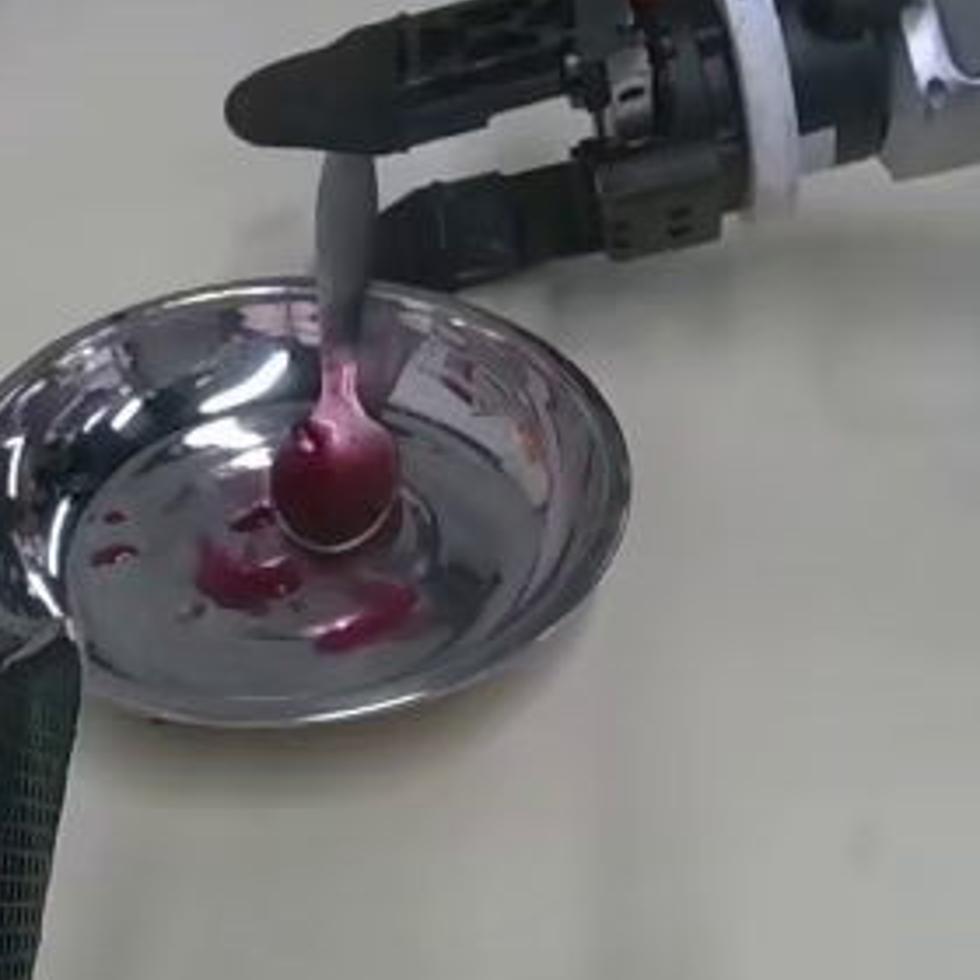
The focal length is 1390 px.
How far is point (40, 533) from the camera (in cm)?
29.1
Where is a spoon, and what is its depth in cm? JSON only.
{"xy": [334, 477], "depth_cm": 29.2}
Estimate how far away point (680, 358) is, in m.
0.355
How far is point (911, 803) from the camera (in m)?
0.253
